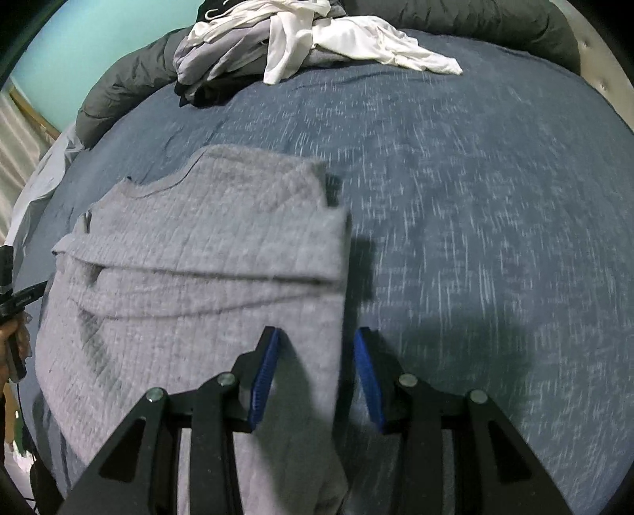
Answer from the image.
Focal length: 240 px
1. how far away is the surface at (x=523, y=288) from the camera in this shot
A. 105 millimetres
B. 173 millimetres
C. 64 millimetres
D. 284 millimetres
A. 105 millimetres
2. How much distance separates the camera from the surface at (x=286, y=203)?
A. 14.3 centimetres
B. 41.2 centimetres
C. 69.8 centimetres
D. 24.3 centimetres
A. 14.3 centimetres
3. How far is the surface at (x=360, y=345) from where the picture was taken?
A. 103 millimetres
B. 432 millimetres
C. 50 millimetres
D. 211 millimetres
A. 103 millimetres
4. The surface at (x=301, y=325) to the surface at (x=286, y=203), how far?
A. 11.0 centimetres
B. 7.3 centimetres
B. 7.3 centimetres
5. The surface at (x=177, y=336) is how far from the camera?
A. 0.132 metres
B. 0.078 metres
A. 0.132 metres
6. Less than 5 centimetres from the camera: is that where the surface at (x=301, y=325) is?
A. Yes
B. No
B. No
